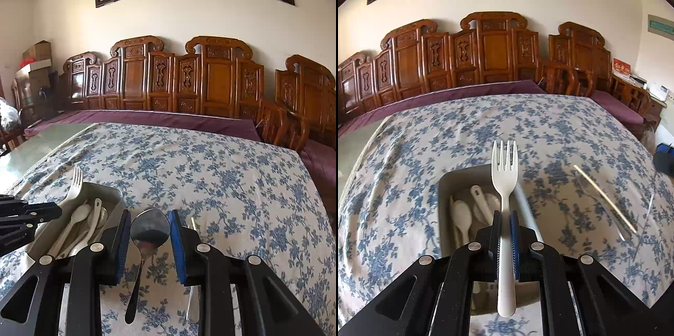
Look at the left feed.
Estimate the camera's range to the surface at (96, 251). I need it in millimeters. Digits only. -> 70
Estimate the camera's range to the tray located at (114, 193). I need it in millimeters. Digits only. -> 335
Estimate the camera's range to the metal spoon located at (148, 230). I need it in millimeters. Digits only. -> 109
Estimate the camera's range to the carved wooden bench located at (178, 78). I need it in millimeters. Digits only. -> 1212
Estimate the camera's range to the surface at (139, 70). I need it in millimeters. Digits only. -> 1272
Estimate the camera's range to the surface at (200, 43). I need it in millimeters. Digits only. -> 1039
